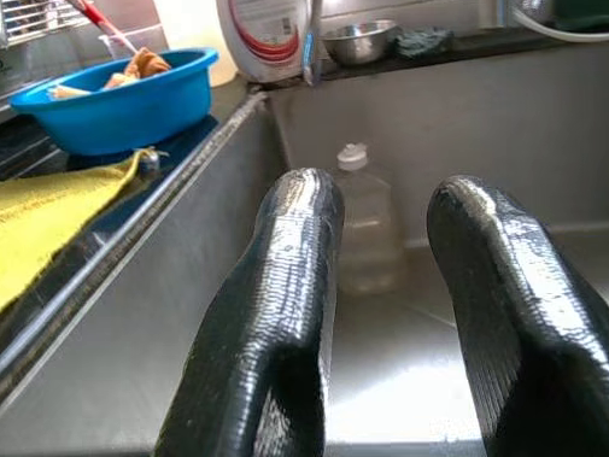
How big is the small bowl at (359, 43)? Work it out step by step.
True size ~ 7.4 cm
Edges: (326, 49), (395, 38)
Size in pixels = sqrt((395 - 326)**2 + (49 - 38)**2) = 70 px
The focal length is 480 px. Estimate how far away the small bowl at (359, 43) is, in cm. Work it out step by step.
Distance from the camera = focal length * true size / size in pixels = 480 * 7.4 / 70 = 50.7 cm
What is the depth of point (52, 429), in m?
0.181
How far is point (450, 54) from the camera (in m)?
0.495
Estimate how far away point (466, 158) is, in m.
0.545
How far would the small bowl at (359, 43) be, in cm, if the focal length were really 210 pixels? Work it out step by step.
Distance from the camera = focal length * true size / size in pixels = 210 * 7.4 / 70 = 22.2 cm
